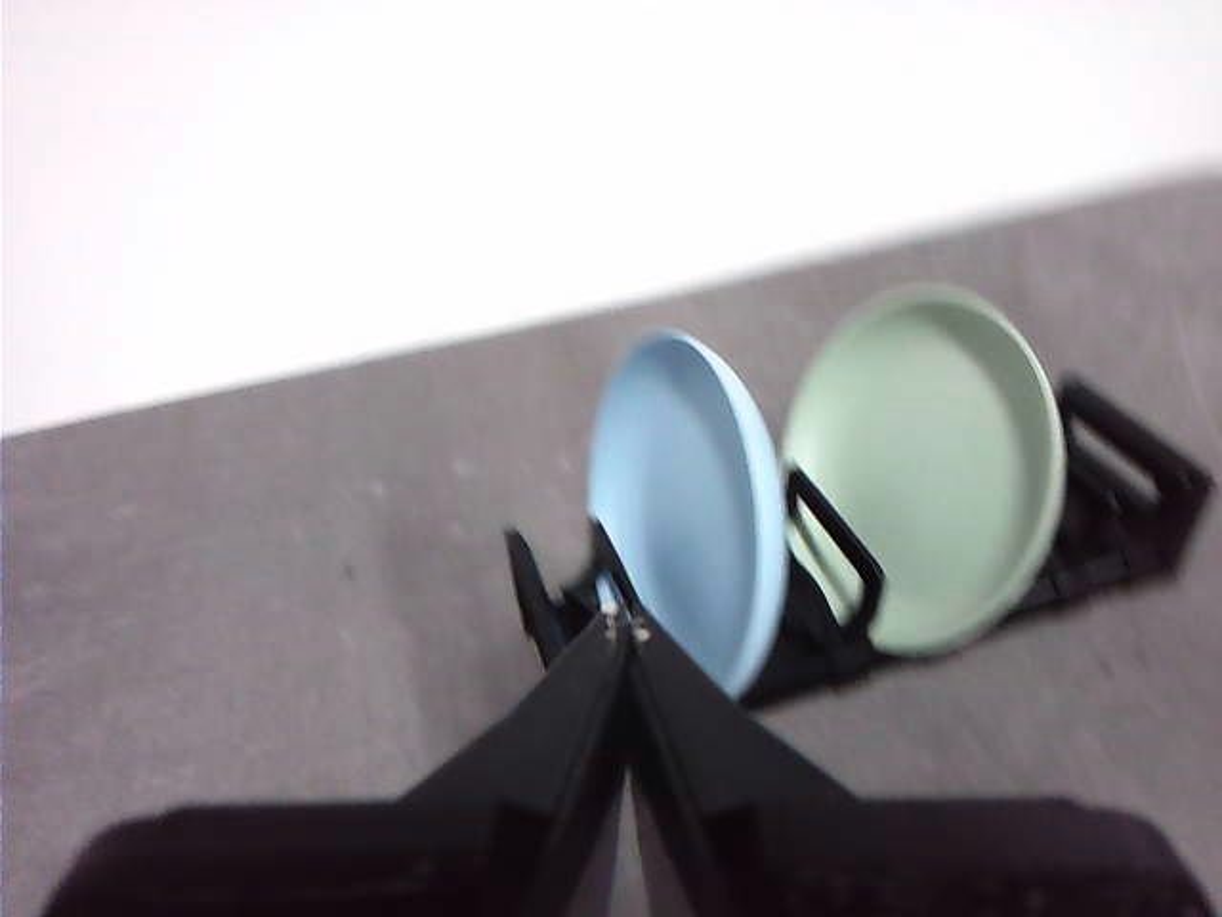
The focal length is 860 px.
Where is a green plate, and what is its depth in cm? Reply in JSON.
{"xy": [923, 425], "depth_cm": 52.4}
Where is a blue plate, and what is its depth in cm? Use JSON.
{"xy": [684, 478], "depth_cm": 48.2}
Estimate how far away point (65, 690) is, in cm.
51.7
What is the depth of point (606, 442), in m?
0.529
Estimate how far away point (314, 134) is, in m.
0.683
